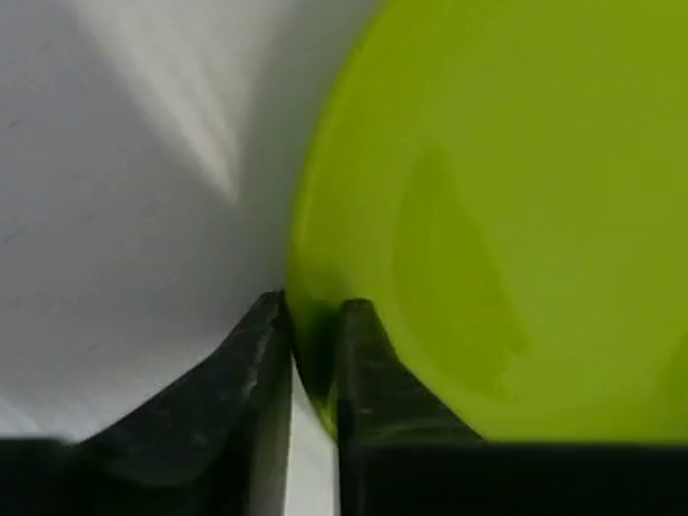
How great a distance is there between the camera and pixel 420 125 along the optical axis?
147 millimetres

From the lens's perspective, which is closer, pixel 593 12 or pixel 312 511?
pixel 593 12

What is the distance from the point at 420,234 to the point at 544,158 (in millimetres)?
32

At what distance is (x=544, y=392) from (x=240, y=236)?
8.4cm

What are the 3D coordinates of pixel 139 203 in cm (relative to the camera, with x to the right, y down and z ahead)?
(-3.6, -1.0, 13.5)

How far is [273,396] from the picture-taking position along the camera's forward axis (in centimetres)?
11.5

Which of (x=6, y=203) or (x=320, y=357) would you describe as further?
(x=320, y=357)

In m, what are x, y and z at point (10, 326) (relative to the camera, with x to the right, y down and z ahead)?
(-0.058, 0.012, 0.132)

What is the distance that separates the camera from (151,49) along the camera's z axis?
12.8cm

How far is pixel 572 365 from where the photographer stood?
183 mm

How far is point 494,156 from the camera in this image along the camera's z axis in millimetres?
155

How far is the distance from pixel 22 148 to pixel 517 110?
0.09 m

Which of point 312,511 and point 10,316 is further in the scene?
point 312,511

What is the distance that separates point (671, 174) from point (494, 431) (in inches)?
2.84

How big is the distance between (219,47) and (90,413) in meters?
0.07

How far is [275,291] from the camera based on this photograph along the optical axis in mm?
152

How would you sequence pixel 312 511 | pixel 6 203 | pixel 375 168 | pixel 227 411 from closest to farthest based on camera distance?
1. pixel 227 411
2. pixel 6 203
3. pixel 375 168
4. pixel 312 511

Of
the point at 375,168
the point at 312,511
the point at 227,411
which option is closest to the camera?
the point at 227,411

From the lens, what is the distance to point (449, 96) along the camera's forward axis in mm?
147

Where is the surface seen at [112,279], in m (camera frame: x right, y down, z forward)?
(-0.042, 0.004, 0.137)

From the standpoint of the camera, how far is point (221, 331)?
15.0 centimetres

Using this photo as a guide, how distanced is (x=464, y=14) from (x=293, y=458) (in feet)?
0.32

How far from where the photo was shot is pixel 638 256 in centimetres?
18.0
